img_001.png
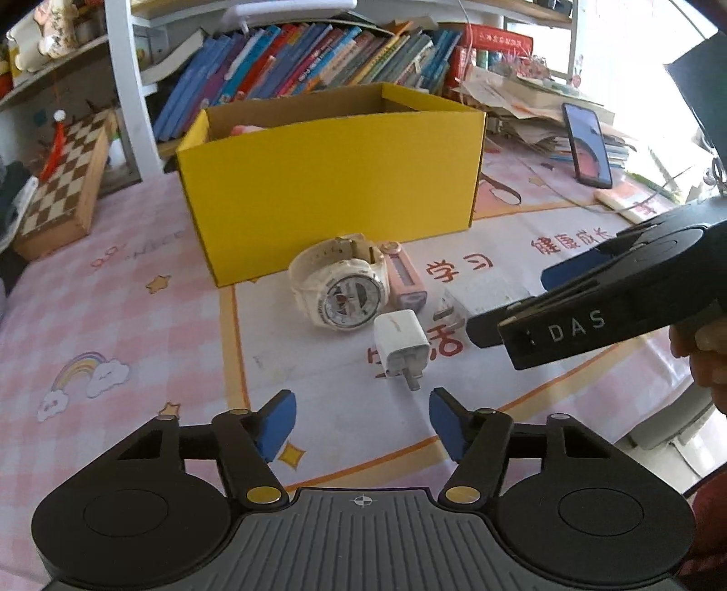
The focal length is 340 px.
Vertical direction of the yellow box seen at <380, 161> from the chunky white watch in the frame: up
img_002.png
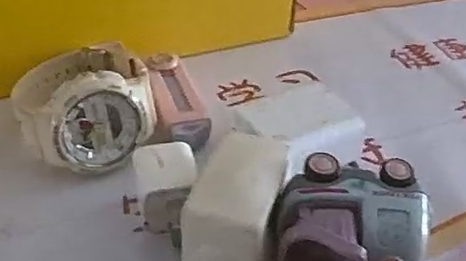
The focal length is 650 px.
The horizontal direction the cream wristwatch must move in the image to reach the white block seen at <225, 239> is right.
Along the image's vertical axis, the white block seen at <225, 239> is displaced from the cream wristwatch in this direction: down.
